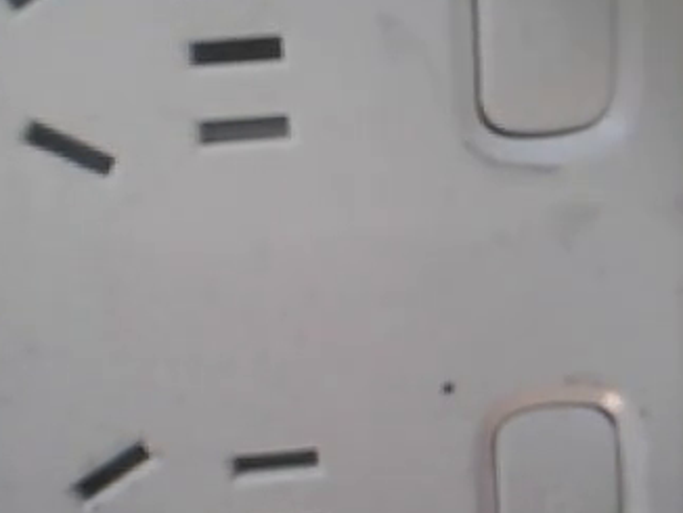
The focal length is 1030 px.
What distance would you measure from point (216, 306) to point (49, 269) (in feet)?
0.037

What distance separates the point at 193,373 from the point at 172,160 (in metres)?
0.015

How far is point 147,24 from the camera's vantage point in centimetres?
6.6

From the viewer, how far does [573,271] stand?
0.237 feet

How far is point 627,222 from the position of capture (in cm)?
7.2

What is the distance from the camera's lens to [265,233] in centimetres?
6.9

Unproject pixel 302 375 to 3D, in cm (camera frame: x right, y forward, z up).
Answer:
(-0.3, 7.2, -0.8)

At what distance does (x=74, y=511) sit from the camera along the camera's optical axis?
7.3cm

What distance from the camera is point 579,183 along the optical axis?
0.071 meters

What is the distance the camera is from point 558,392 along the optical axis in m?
0.074

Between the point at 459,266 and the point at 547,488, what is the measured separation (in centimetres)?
1.9

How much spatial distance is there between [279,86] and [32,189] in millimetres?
18

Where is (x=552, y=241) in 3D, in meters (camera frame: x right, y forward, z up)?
(0.015, 0.071, 0.001)

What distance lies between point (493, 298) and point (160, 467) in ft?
0.086

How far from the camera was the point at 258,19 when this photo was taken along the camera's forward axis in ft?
0.217

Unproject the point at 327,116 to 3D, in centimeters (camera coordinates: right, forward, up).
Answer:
(-0.1, 6.7, 0.9)

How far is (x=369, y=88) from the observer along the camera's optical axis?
0.067 metres
